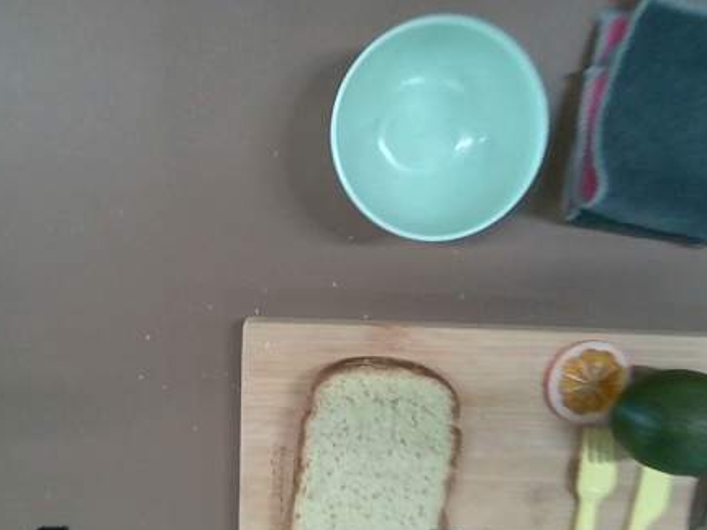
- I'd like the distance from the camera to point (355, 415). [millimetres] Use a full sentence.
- Along the camera's viewing axis, point (355, 415) is 410 millimeters out.
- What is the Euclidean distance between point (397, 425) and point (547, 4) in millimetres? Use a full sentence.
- The estimated distance from point (547, 4) to point (397, 425) is 277 millimeters.
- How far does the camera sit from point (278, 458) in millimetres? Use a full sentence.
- From the look of it, point (278, 458) is 428 millimeters from the camera.
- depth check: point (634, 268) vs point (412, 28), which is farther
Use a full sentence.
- Between point (634, 268) and point (412, 28), the one lying at greater depth is point (634, 268).
